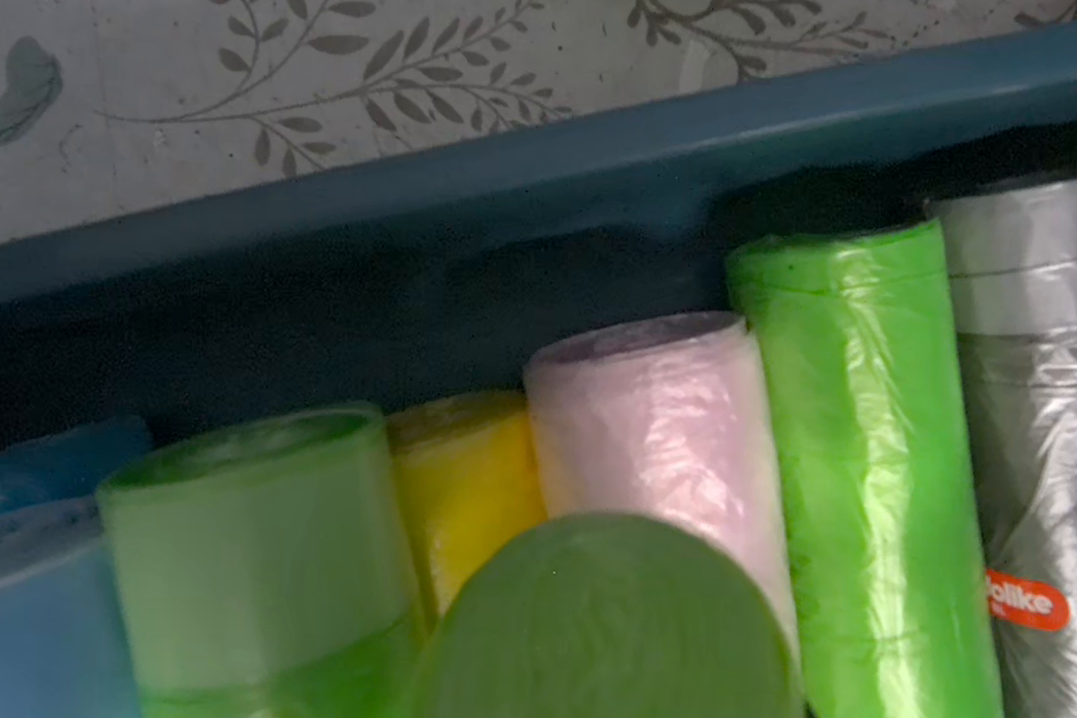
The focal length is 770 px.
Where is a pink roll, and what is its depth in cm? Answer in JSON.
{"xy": [650, 393], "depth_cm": 13.7}
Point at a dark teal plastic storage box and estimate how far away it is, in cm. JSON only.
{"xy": [384, 284], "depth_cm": 17.6}
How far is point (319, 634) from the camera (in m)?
0.109
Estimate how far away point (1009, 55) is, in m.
0.114
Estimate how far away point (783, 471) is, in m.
0.155
